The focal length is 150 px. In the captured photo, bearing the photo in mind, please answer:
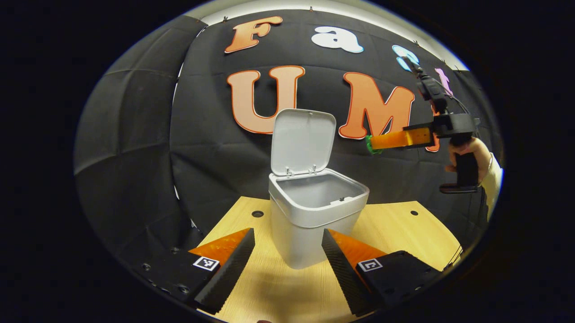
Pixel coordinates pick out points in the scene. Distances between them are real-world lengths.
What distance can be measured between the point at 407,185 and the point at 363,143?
41.9cm

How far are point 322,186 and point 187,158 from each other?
658mm

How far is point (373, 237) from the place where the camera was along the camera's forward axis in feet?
1.432

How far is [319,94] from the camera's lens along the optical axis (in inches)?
19.00

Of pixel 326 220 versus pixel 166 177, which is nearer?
pixel 326 220

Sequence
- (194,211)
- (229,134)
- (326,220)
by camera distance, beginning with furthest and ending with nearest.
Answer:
(194,211), (229,134), (326,220)

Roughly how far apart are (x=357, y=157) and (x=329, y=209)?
1.280 ft

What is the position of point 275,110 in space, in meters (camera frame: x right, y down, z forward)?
(-0.047, -0.247, 0.525)

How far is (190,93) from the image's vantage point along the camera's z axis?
501mm

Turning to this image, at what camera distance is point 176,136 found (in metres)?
0.571

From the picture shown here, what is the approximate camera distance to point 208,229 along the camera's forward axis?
0.760 meters

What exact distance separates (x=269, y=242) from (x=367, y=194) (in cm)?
39.0

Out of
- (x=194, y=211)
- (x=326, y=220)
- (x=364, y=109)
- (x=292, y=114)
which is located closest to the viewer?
(x=326, y=220)

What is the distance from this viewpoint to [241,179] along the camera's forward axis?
2.145 feet

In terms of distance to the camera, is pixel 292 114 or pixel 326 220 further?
pixel 292 114

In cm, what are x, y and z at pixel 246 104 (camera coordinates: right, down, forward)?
(-16.9, -28.3, 52.4)

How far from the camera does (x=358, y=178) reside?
0.589 meters

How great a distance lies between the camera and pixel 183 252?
2.60 inches

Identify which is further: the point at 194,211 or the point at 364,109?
the point at 194,211

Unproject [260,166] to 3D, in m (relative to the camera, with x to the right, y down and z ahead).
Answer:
(-0.121, 0.005, 0.627)

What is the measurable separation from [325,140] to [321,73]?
1.064ft

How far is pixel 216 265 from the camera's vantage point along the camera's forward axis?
0.205ft

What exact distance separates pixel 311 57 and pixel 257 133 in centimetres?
44.2
